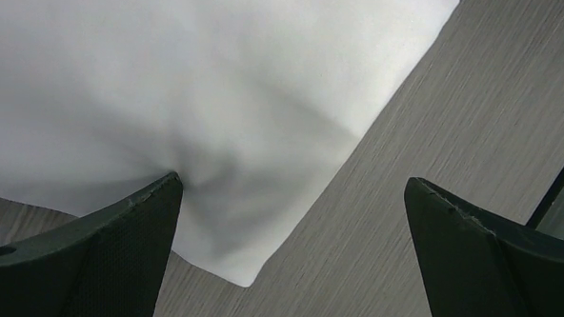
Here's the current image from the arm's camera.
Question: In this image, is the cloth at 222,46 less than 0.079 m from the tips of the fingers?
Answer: Yes

